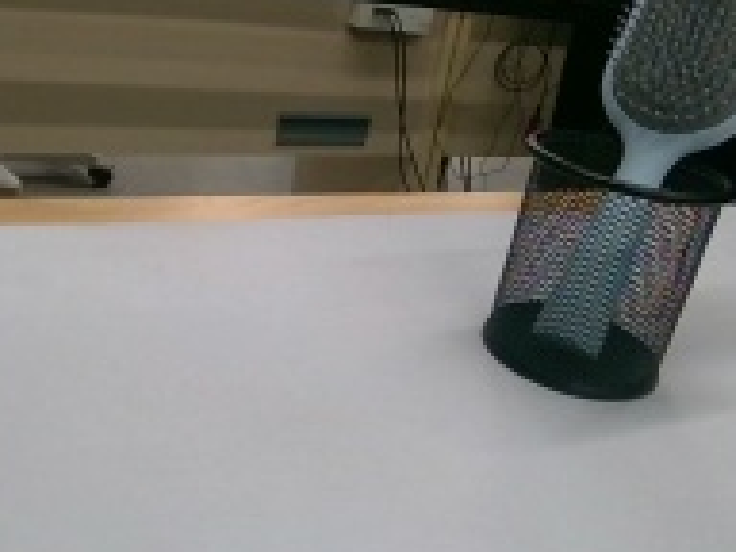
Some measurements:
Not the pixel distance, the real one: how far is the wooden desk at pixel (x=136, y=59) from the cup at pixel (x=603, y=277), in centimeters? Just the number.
127

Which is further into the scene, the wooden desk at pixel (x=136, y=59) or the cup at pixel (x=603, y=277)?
wooden desk

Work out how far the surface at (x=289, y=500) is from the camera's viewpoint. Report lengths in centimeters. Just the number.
27

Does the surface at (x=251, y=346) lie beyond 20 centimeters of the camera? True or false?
True

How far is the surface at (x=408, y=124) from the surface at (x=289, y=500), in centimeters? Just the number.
156

